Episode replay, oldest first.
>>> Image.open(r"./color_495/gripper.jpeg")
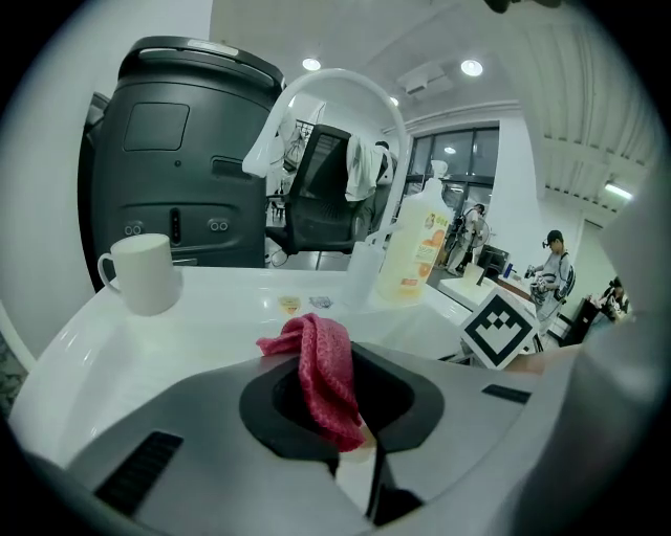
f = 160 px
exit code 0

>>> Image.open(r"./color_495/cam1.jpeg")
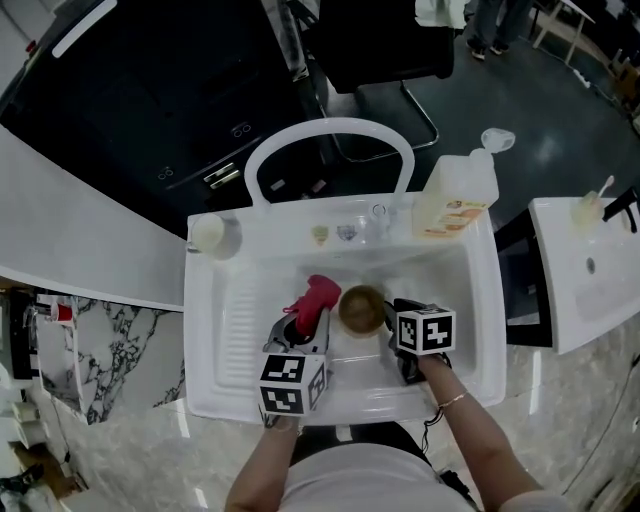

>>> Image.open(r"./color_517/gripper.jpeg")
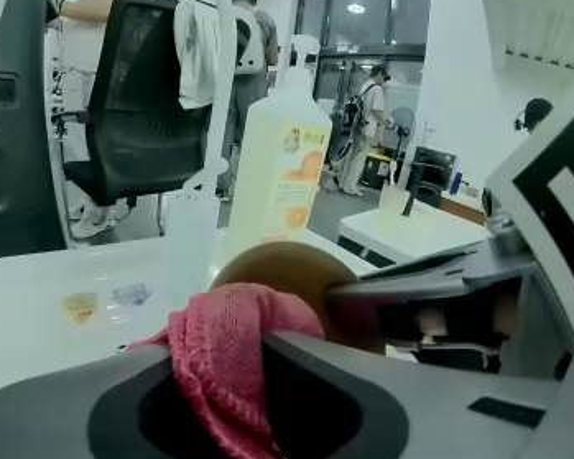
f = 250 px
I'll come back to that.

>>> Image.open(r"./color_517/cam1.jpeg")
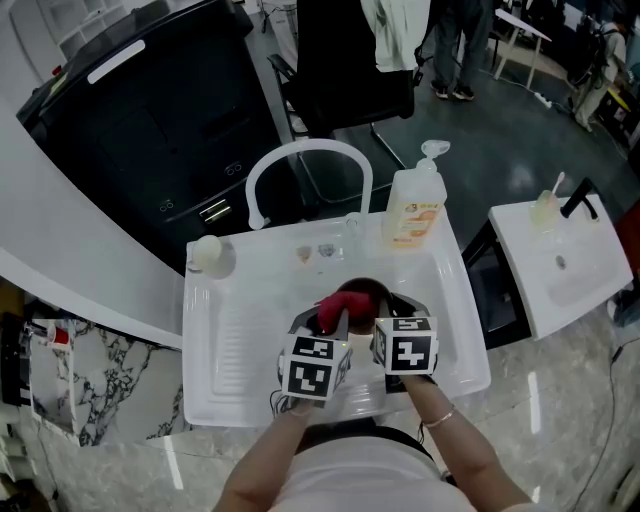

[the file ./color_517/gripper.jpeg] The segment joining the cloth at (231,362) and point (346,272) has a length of 0.112 m.
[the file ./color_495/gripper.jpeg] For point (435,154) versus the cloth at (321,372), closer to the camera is the cloth at (321,372).
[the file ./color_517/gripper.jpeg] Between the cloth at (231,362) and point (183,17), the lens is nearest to the cloth at (231,362).
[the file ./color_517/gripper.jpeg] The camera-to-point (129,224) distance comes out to 1.353 m.
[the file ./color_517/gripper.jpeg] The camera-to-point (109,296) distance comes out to 0.224 m.
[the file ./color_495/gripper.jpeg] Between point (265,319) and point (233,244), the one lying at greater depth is point (233,244).
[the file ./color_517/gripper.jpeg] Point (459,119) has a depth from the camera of 3.557 m.
